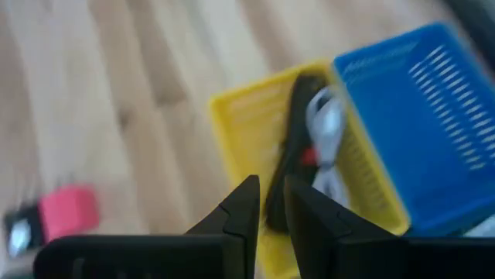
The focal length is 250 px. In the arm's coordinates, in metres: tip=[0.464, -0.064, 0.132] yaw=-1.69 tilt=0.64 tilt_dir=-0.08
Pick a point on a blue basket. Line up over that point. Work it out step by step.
Blue basket: pixel (421, 97)
Spot straight below the gripper: (264, 198)
Error right in the picture ≈ 0.168 m
Error up in the picture ≈ 0.107 m
Picture right, in the arm's axes = (cos(yaw), sin(yaw)) = (cos(-1.69), sin(-1.69)) = (-0.119, -0.993)
Picture up, in the arm's axes = (-sin(yaw), cos(yaw)) = (0.993, -0.119)
Move = error right × picture right + error up × picture up = 0.168 × (-0.119, -0.993) + 0.107 × (0.993, -0.119) = (0.086, -0.180) m
Target = tip + move = (0.464, -0.064) + (0.086, -0.180) = (0.550, -0.244) m
Distance to move = √(0.086² + (-0.180)²) = 0.199 m
Lined up to begin with (within 0.02 m)? 0.199 ≥ 0.02, so no
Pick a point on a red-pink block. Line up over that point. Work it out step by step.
Red-pink block: pixel (67, 206)
Spot straight below the gripper: (264, 198)
Error right in the picture ≈ -0.169 m
Error up in the picture ≈ -0.007 m
Picture right, in the arm's axes = (cos(yaw), sin(yaw)) = (cos(-1.69), sin(-1.69)) = (-0.119, -0.993)
Picture up, in the arm's axes = (-sin(yaw), cos(yaw)) = (0.993, -0.119)
Move = error right × picture right + error up × picture up = -0.169 × (-0.119, -0.993) + (-0.007) × (0.993, -0.119) = (0.013, 0.169) m
Target = tip + move = (0.464, -0.064) + (0.013, 0.169) = (0.477, 0.105) m
Distance to move = √(0.013² + 0.169²) = 0.169 m
Lined up to begin with (within 0.02 m)? 0.169 ≥ 0.02, so no
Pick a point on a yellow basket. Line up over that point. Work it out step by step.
Yellow basket: pixel (248, 111)
Spot straight below the gripper: (264, 198)
Error right in the picture ≈ -0.014 m
Error up in the picture ≈ 0.081 m
Picture right, in the arm's axes = (cos(yaw), sin(yaw)) = (cos(-1.69), sin(-1.69)) = (-0.119, -0.993)
Picture up, in the arm's axes = (-sin(yaw), cos(yaw)) = (0.993, -0.119)
Move = error right × picture right + error up × picture up = -0.014 × (-0.119, -0.993) + 0.081 × (0.993, -0.119) = (0.082, 0.004) m
Target = tip + move = (0.464, -0.064) + (0.082, 0.004) = (0.546, -0.060) m
Distance to move = √(0.082² + 0.004²) = 0.082 m
Lined up to begin with (within 0.02 m)? 0.082 ≥ 0.02, so no
